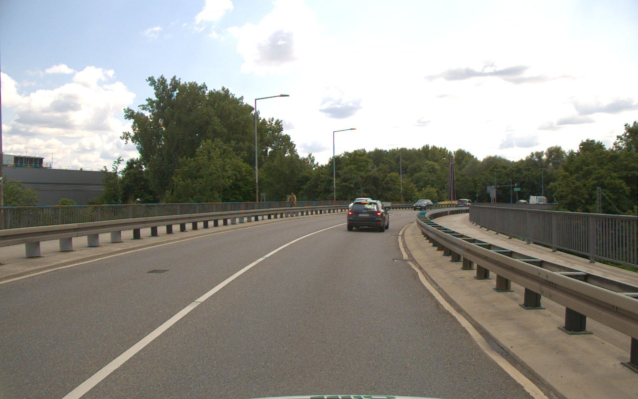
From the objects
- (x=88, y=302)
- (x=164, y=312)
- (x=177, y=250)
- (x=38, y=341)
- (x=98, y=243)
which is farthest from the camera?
(x=177, y=250)

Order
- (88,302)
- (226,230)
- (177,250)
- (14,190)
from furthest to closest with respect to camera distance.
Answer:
1. (14,190)
2. (226,230)
3. (177,250)
4. (88,302)

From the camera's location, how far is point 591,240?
38.0ft

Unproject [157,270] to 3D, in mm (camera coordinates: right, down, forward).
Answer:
(-3349, 1425, 10752)

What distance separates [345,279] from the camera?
1027cm

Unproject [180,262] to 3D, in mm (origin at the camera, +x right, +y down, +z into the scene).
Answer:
(-3230, 1418, 12089)

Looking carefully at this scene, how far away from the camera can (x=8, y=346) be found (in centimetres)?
536

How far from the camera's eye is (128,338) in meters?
5.72

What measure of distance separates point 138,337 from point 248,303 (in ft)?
7.17

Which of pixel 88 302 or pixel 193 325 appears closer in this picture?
pixel 193 325

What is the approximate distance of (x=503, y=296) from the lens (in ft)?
26.2

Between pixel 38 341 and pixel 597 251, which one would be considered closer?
pixel 38 341

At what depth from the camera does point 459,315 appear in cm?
718

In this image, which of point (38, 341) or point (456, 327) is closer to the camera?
point (38, 341)

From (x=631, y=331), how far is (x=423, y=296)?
14.7ft

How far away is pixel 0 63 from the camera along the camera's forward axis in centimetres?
1501

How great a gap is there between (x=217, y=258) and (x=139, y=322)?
6.83m

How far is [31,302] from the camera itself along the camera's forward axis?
7536 mm

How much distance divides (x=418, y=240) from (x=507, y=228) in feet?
10.7

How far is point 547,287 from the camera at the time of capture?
19.4 feet

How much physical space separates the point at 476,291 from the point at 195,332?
15.2 feet

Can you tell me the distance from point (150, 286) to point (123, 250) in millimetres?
5467

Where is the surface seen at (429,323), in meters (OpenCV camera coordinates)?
(1.34, 1.54, 6.82)
